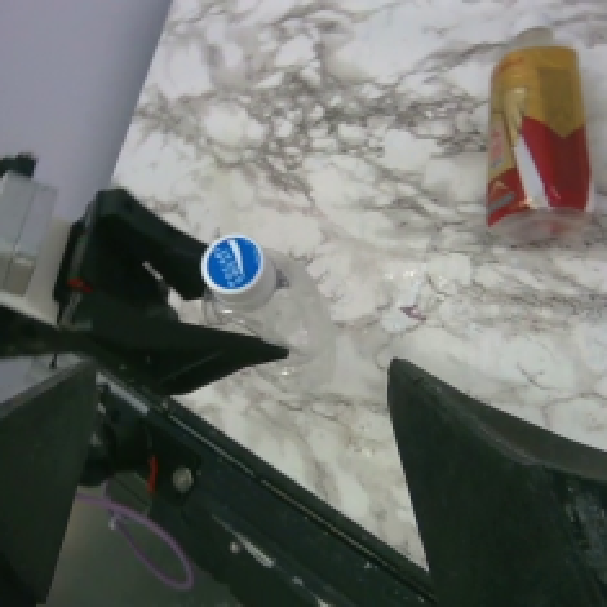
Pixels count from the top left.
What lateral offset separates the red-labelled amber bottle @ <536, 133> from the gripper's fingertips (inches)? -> Probably 8.5 inches right.
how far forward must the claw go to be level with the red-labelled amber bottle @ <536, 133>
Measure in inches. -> Close to 10.1 inches.
